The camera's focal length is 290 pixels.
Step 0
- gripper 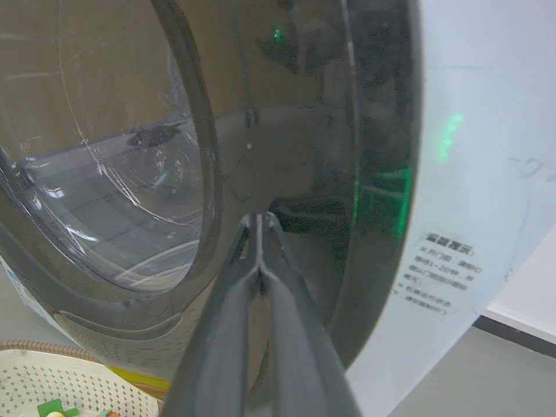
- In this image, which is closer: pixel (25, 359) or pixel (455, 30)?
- Pixel (455, 30)
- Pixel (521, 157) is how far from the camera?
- 127 mm
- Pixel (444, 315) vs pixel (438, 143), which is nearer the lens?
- Pixel (438, 143)
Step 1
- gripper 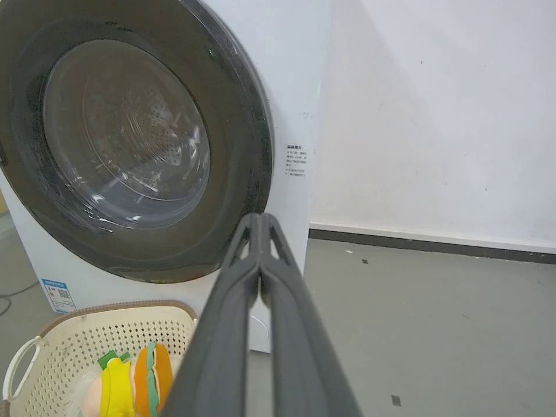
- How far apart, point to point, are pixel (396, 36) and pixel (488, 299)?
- 789 mm
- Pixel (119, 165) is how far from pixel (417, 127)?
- 811 mm
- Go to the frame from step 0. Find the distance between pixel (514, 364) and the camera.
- 698 mm
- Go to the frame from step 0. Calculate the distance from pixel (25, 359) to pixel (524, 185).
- 578 mm
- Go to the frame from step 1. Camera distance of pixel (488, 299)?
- 867 mm
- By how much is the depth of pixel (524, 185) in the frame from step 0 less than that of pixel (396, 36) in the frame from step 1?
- 637 mm
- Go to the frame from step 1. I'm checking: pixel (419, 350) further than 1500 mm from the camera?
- No
